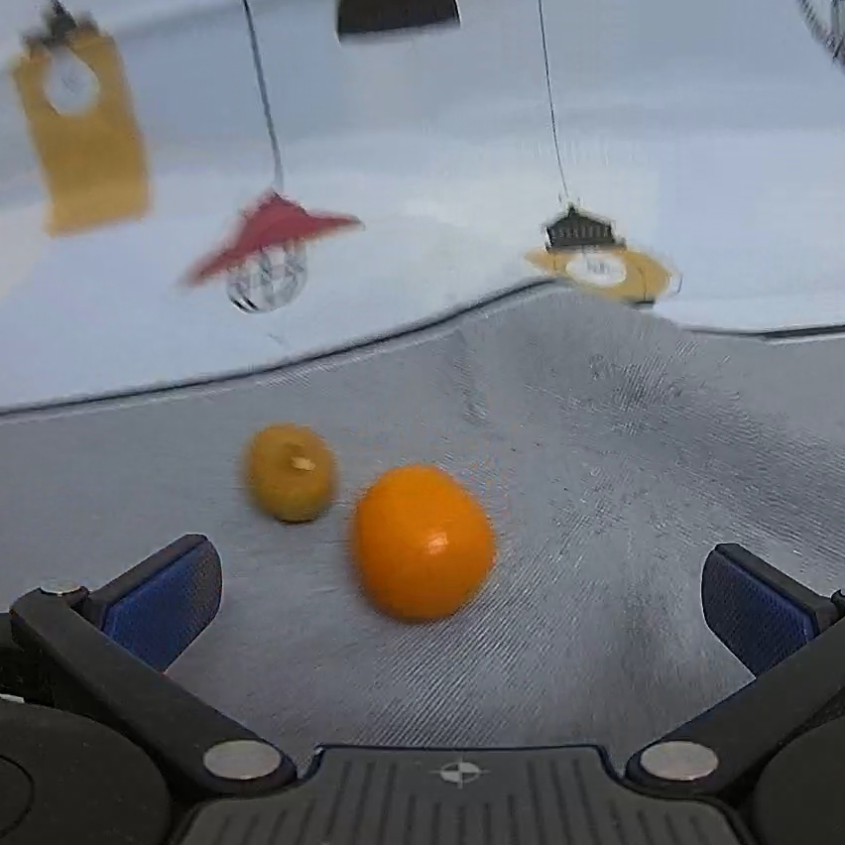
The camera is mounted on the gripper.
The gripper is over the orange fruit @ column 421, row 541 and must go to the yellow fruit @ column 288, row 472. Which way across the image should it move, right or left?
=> Left.
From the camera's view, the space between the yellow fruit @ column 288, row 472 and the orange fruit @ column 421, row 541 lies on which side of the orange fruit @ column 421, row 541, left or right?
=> Left.
